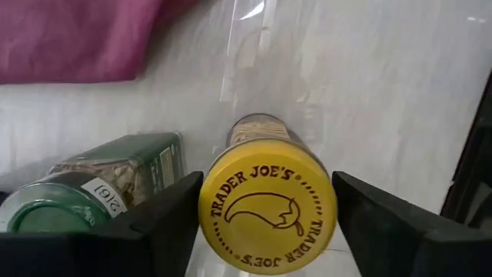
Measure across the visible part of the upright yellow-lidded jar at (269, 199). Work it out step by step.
True size ≈ 4.7 cm
Edges: (210, 167), (332, 234)
Size in pixels = sqrt((332 - 210)^2 + (234 - 167)^2) = 139 px
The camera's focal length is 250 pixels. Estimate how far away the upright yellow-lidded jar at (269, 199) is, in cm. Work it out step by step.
Distance from the camera = focal length * true size / size in pixels = 250 * 4.7 / 139 = 8.5 cm
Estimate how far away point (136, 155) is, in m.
0.12
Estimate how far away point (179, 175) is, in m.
0.18
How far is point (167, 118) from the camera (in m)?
0.19
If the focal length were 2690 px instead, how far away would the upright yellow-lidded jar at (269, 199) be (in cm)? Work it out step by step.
Distance from the camera = focal length * true size / size in pixels = 2690 * 4.7 / 139 = 91.0 cm
